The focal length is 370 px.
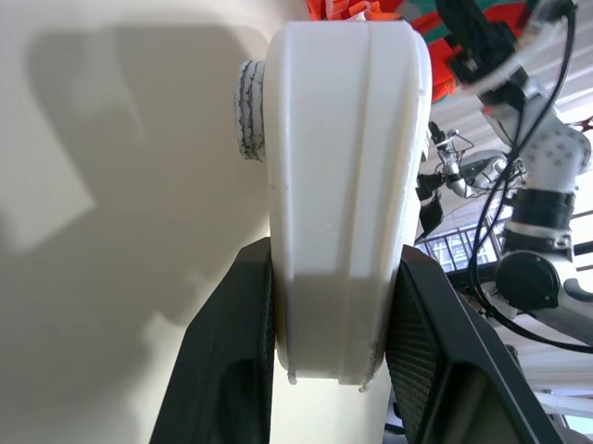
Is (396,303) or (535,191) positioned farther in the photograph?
(535,191)

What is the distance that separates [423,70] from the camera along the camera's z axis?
6.3 centimetres

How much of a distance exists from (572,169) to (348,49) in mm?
384

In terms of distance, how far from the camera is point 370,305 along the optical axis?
7.1cm

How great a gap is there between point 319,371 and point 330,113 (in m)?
0.055

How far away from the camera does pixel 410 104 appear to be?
0.204 ft

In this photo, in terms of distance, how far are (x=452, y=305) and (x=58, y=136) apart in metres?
0.096

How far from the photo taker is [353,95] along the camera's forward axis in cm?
6.3

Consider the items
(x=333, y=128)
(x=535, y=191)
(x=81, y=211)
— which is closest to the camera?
(x=333, y=128)

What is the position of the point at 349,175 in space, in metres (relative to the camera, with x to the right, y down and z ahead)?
(0.009, -0.008, 0.064)

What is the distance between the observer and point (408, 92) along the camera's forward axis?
0.062m

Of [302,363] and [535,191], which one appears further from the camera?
[535,191]

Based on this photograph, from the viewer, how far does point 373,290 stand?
0.228ft

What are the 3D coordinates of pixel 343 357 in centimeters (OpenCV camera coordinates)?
(1.0, 2.9, 7.8)

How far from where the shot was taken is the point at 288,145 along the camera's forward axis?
64 millimetres

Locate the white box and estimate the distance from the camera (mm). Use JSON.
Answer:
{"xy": [343, 185], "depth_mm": 64}

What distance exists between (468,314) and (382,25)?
0.054 m

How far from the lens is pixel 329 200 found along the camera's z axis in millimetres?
65
